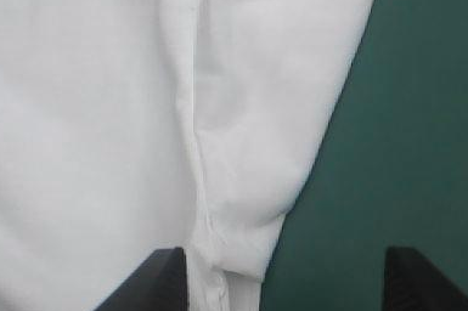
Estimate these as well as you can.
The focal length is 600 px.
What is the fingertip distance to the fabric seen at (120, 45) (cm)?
~19.3cm.
